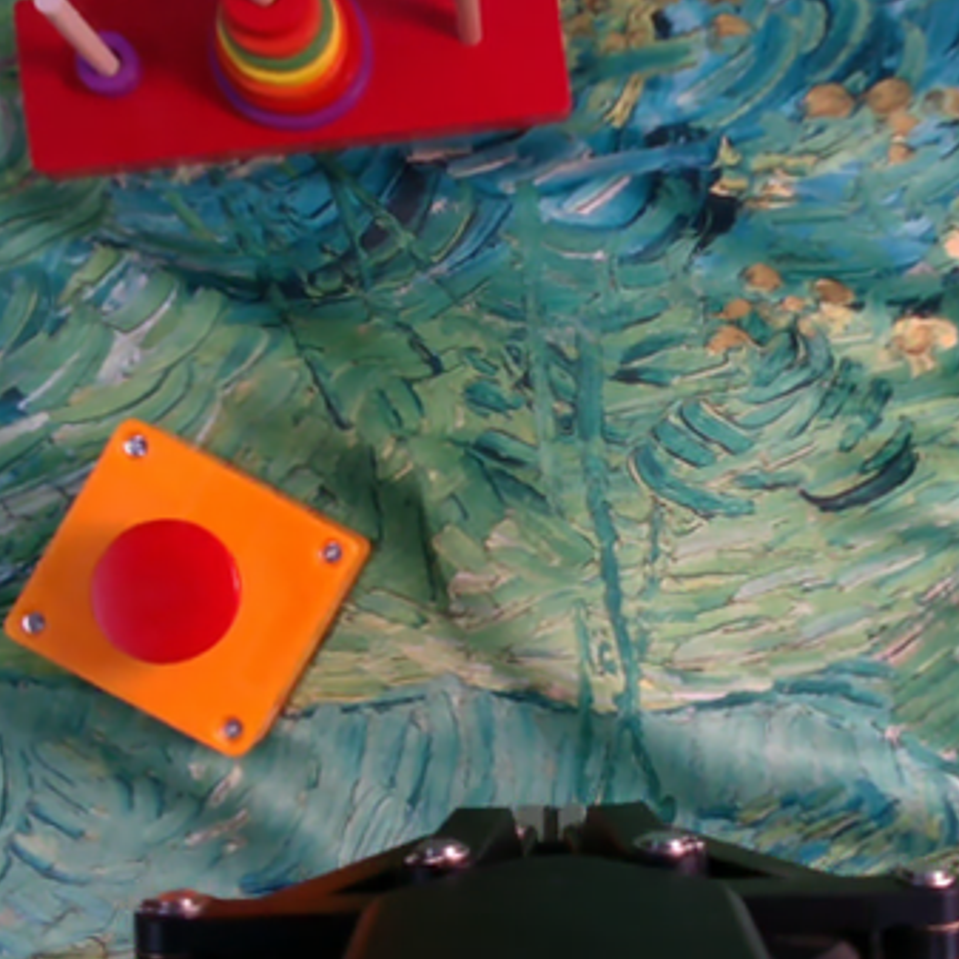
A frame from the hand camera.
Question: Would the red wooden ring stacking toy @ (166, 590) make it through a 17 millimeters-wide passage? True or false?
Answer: false

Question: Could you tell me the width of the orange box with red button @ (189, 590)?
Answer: approx. 81 millimeters

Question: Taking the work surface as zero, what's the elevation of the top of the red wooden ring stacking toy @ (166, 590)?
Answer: approx. 83 millimeters

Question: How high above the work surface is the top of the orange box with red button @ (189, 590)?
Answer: approx. 83 millimeters

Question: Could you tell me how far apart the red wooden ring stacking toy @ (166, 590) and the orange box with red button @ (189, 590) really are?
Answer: approx. 6 millimeters

